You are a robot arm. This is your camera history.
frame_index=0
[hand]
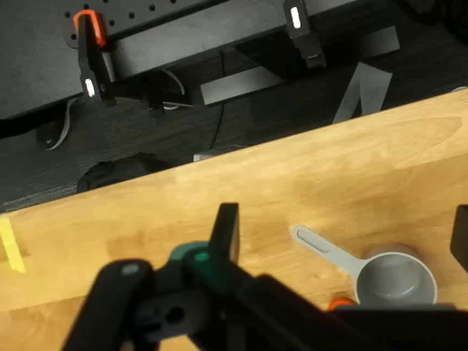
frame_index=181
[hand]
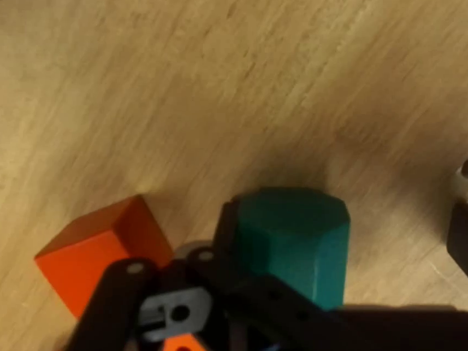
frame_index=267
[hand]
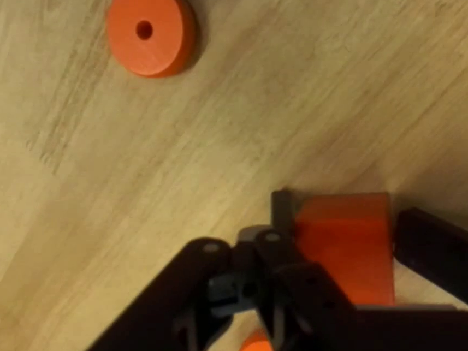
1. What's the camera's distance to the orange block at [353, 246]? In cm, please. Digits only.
13
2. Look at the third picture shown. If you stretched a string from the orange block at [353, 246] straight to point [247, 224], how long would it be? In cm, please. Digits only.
6
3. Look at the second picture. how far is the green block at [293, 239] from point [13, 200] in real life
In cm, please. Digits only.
11
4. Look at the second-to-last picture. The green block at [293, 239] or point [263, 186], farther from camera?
point [263, 186]
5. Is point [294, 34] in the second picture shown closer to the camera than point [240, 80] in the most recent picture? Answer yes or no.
Yes.
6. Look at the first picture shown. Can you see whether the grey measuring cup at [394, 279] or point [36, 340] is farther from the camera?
point [36, 340]
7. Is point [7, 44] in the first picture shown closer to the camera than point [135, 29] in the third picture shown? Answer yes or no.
No.
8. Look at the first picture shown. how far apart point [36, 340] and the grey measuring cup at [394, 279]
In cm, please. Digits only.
55
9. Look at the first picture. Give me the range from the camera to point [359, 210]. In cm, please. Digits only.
48
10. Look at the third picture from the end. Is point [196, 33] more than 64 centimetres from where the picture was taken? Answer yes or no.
No.
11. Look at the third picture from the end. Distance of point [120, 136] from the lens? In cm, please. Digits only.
147
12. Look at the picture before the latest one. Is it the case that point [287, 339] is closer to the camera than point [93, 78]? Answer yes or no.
Yes.
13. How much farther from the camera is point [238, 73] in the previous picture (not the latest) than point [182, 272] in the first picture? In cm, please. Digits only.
3
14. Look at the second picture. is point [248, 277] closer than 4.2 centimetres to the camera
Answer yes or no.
No.
